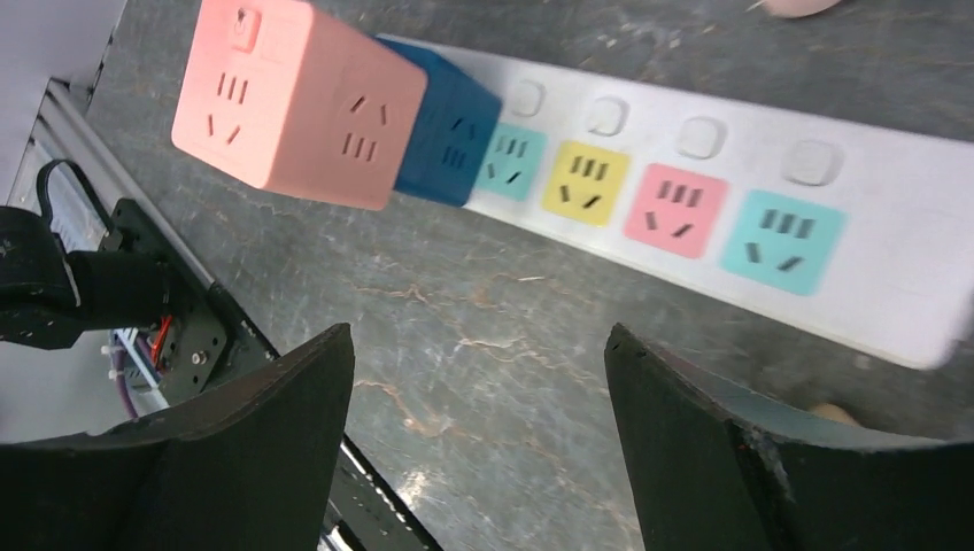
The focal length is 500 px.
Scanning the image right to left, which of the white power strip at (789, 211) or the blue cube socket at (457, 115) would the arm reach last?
the blue cube socket
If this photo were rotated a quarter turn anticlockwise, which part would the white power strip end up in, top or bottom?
top
